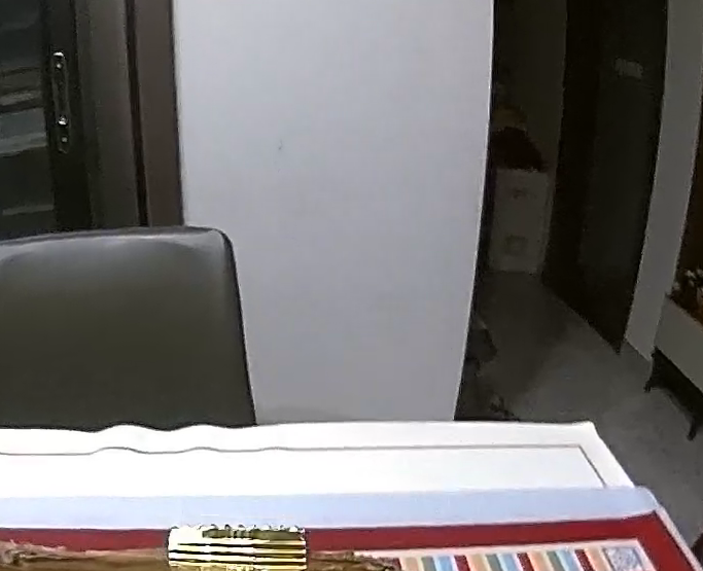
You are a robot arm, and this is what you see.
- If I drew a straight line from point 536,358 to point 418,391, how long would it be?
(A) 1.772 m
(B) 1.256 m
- (B) 1.256 m
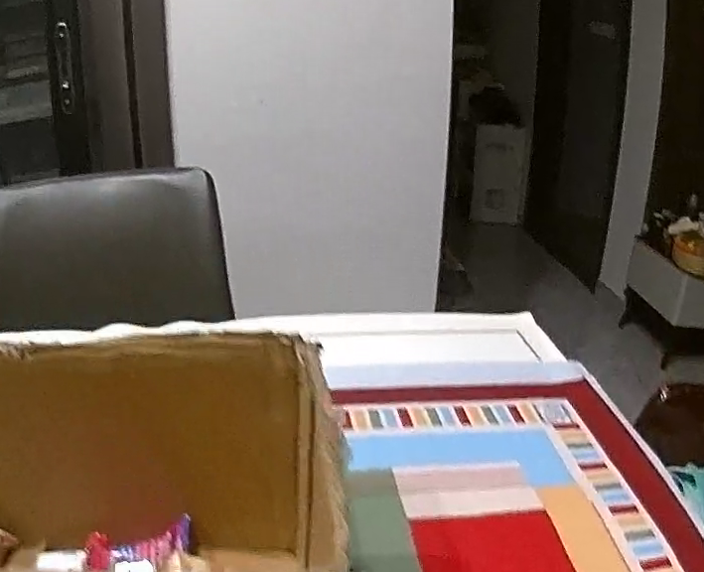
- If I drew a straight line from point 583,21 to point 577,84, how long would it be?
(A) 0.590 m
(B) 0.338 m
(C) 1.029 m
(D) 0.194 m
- (B) 0.338 m
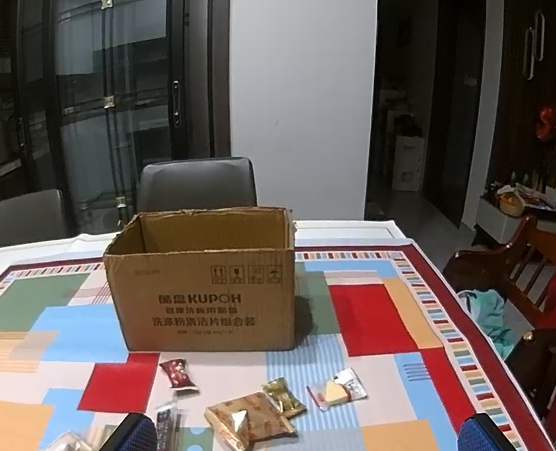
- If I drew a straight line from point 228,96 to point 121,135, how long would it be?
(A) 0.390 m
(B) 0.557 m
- (B) 0.557 m
